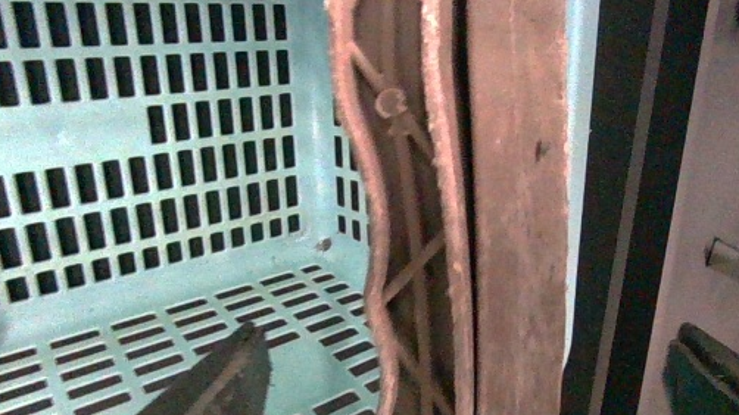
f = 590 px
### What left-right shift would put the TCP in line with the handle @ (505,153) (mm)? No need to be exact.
4 mm to the right

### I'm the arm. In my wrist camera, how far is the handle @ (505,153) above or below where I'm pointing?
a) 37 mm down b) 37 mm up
b)

